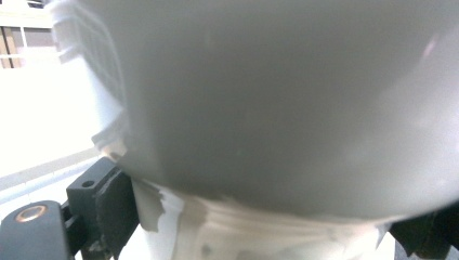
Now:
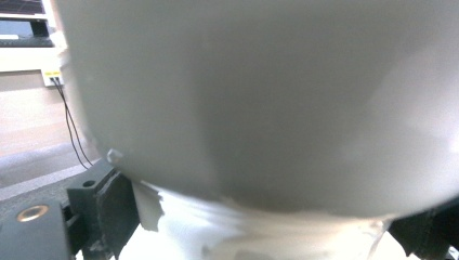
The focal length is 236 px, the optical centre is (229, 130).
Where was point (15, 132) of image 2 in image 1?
out of view
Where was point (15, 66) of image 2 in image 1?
out of view
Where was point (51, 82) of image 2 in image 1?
out of view
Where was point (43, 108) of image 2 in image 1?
out of view
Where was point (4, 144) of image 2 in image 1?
out of view
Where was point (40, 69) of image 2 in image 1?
out of view
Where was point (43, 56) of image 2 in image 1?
out of view
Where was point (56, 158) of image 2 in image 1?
out of view
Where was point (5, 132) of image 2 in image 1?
out of view
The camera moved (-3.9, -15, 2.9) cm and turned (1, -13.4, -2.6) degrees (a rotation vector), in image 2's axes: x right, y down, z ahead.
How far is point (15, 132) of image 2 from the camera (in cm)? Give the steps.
Match in image 1: out of view, so can't triangulate
Estimated depth ≈ 119.2 cm
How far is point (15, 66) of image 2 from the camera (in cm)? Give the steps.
Match in image 1: out of view, so can't triangulate
Estimated depth ≈ 107.4 cm
